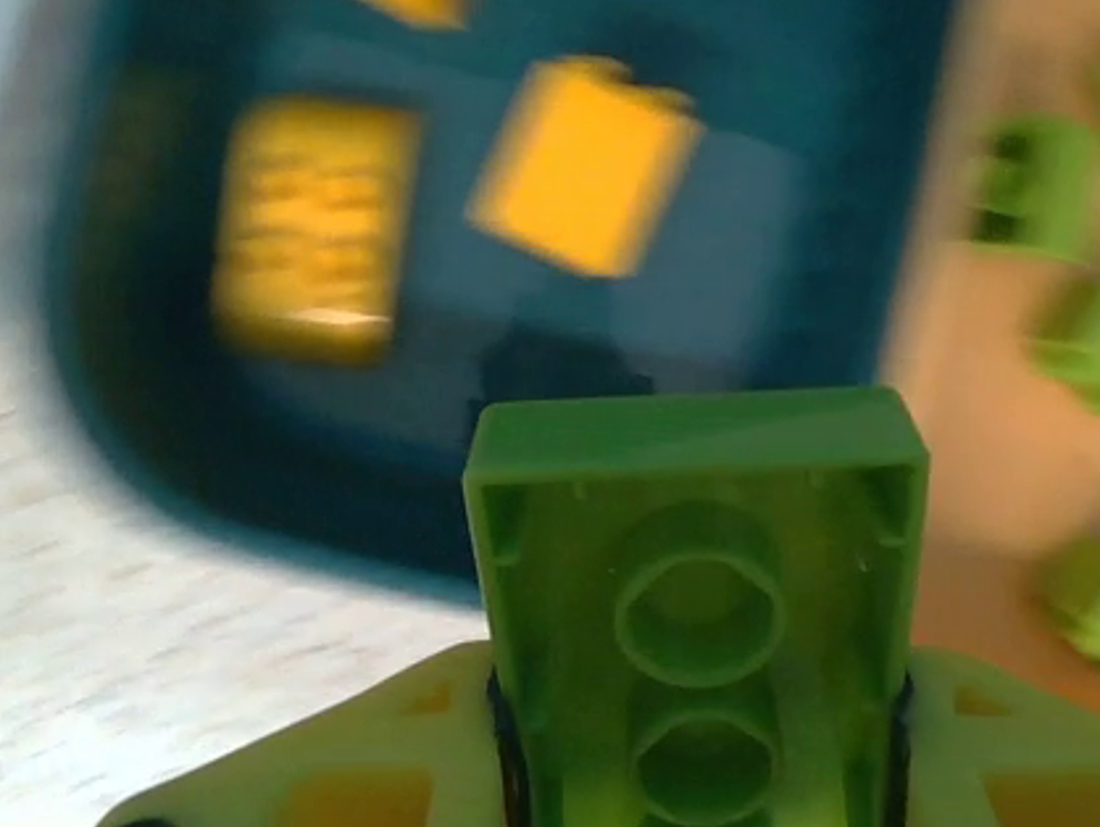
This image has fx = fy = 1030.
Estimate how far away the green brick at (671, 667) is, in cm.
7.6
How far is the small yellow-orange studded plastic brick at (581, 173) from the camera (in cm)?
23.2
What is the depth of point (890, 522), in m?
0.073
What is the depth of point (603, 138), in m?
0.228
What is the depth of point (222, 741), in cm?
25.2
